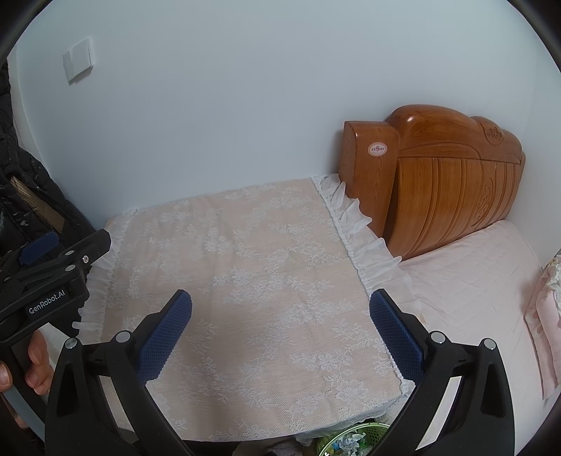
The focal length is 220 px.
nearer item, the spot at pixel (296, 247) vs the spot at pixel (400, 238)	The spot at pixel (296, 247).
depth at the spot at pixel (292, 297)	378mm.
distant one of the spot at pixel (258, 88), the spot at pixel (103, 204)	The spot at pixel (103, 204).
farthest of the spot at pixel (260, 412) and the spot at pixel (380, 214)	The spot at pixel (380, 214).
the spot at pixel (400, 238) / the spot at pixel (258, 88) distance	608mm.
the spot at pixel (260, 412) distance from the spot at pixel (296, 247)	329mm.
straight-line distance the spot at pixel (380, 214) to the spot at pixel (103, 204)	866mm.
